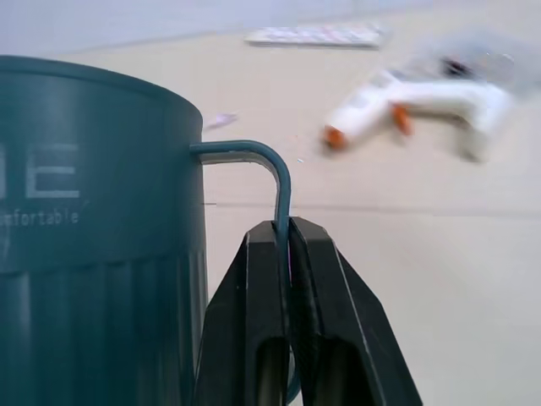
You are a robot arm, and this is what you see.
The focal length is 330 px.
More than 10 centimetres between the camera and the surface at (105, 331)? nope
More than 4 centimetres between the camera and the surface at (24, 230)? yep
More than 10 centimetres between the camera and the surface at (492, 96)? yep
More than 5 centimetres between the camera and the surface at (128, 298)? yep
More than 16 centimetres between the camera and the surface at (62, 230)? nope
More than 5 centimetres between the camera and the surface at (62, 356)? yep
